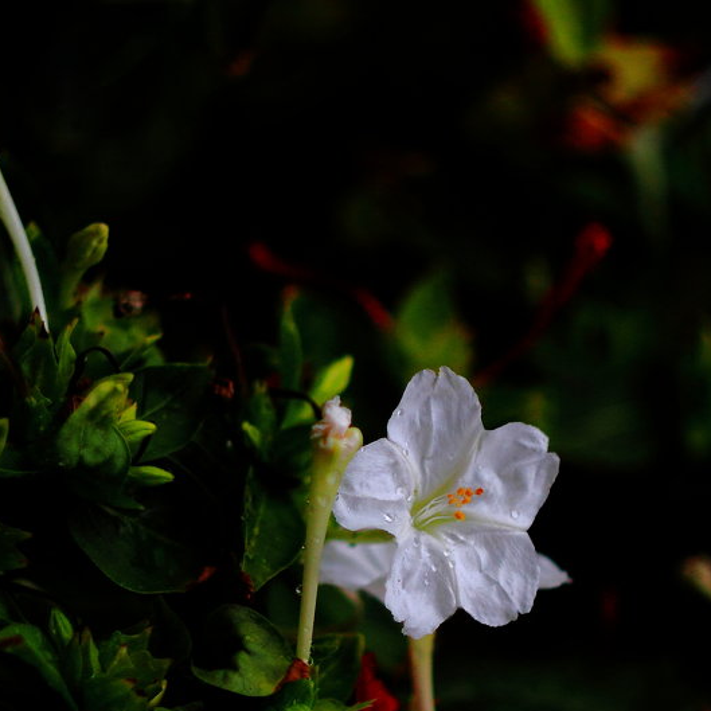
The camera sees the white petal near (437, 428) at a depth of 0.162 metres.
The longest measurement of the flower stalk near (320, 507) is around 0.028 metres.
Seen from the camera, the flower stalk near (320, 507) lies at a depth of 0.155 metres.
The true width of the white petal near (437, 428) is 0.011 metres.
